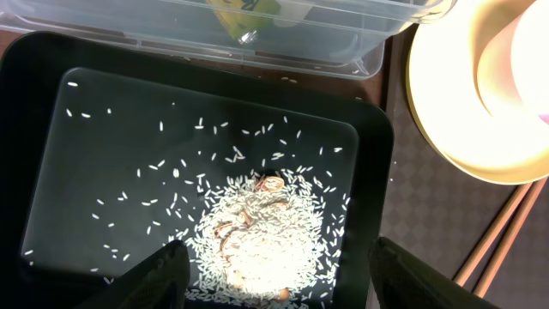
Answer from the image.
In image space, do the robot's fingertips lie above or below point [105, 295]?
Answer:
above
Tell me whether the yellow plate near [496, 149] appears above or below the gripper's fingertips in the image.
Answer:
above
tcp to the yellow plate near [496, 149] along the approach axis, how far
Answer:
6.6 in
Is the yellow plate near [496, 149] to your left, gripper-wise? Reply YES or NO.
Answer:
NO
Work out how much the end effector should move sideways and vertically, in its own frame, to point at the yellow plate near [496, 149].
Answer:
8.2 in to the right, 1.5 in down
